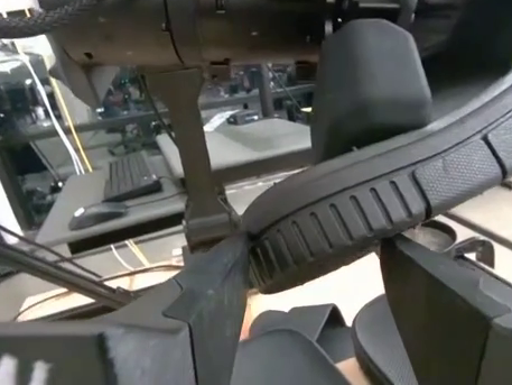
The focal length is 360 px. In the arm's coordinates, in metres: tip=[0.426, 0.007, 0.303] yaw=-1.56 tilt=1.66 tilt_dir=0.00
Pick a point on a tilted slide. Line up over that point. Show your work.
Tilted slide: pixel (369, 216)
Where the gripper would land: (319, 244)
Gap right in the image ≈ 0.014 m
Gap up in the image ≈ -0.010 m (measured parallel to the ground, though from here the point appears above the landing spot)
Image right, in the arm's axes = (cos(yaw), sin(yaw)) = (cos(-1.56), sin(-1.56)) = (0.011, -1.000)
Image up, in the arm's axes = (-sin(yaw), cos(yaw)) = (1.000, 0.011)
Move = gap right × image right + gap up × image up = 0.014 × (0.011, -1.000) + (-0.010) × (1.000, 0.011) = (-0.010, -0.014) m
Target = tip + move = (0.426, 0.007) + (-0.010, -0.014) = (0.416, -0.007) m
Length of the move = √((-0.010)² + (-0.014)²) = 0.017 m
Lined up before the move (within 0.02 m)? 0.017 < 0.02, so yes
